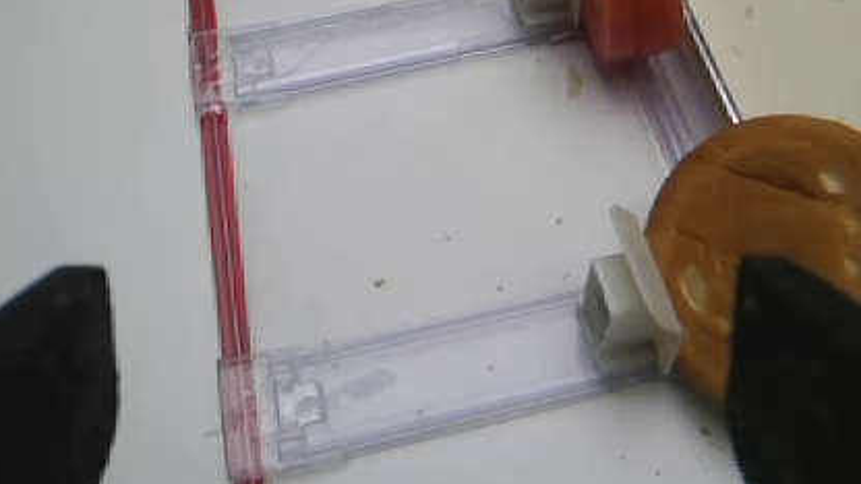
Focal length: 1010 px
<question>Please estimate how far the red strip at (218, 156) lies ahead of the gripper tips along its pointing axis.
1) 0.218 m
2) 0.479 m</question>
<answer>1)</answer>
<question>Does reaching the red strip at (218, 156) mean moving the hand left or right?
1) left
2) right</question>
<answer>1)</answer>
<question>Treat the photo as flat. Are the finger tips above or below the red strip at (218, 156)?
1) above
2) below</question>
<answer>2)</answer>
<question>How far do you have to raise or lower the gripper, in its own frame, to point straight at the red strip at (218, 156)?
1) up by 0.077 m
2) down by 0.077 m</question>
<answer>2)</answer>
